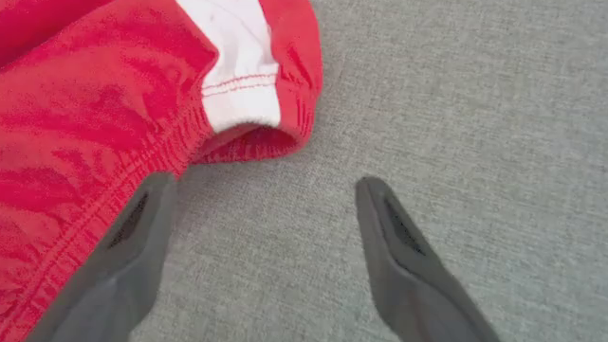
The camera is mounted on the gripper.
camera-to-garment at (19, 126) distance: 145mm.
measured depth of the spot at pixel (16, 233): 139mm.
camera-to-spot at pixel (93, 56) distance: 148mm.
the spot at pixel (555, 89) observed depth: 166mm.
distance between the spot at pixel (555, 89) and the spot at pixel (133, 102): 139mm.
